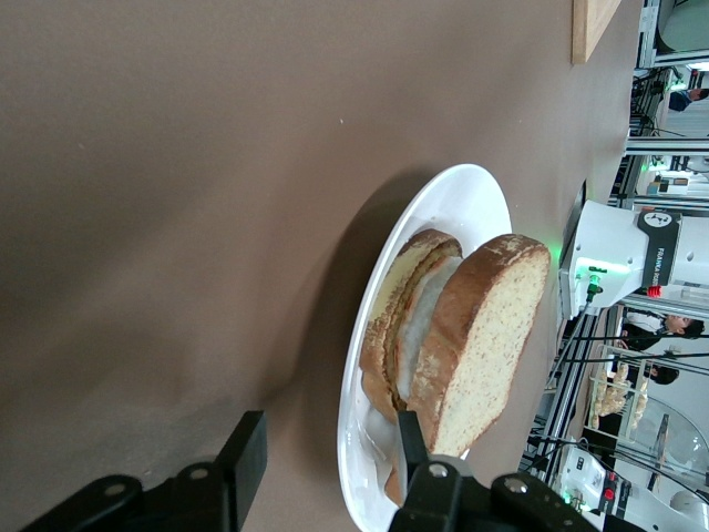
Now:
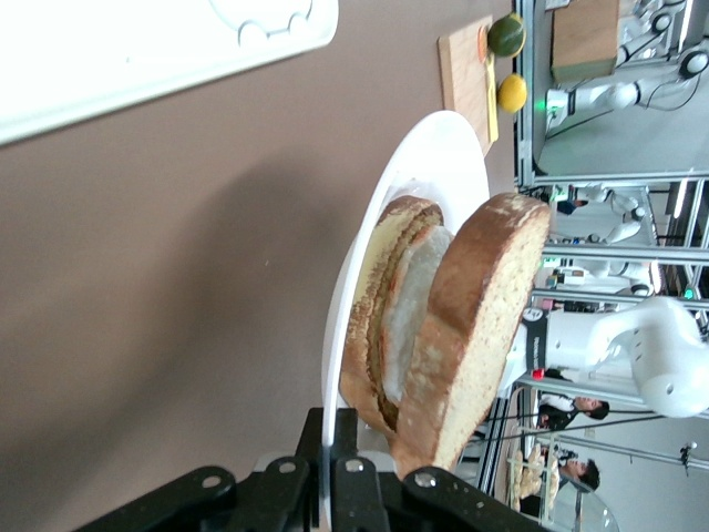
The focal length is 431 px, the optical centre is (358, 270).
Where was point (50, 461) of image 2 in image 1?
[20, 407]
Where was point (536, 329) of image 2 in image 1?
[662, 237]
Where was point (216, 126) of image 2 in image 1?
out of view
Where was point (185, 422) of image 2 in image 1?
[234, 347]
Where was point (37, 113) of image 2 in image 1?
out of view
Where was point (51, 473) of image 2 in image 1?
[26, 424]
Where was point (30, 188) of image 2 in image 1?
out of view
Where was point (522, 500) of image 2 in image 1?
[602, 418]
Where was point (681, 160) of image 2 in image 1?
out of view
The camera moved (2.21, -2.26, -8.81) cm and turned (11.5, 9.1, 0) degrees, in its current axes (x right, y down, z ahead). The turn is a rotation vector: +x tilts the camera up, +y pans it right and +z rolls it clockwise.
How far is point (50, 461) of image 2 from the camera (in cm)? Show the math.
Match in image 1: (20, 407)
Lens distortion: small
With the camera's turn undone = (20, 407) rotated by (-11.5, -9.1, 0) degrees = (-153, 545)
Shift in x = -153 − 50 = -203 px
Pixels from centre = -153 − 358 = -511 px
Depth = (focal length × move right − pixels from centre × move ahead) / shift = (431 × 2.21 − (-511) × (-8.81)) / (-203) = (952.51 − 4501.91) / (-203) = -3549.4 / (-203) = 17.5 cm
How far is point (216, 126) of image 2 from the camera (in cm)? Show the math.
Match in image 1: out of view, so can't triangulate
Estimated depth ≈ 24.4 cm
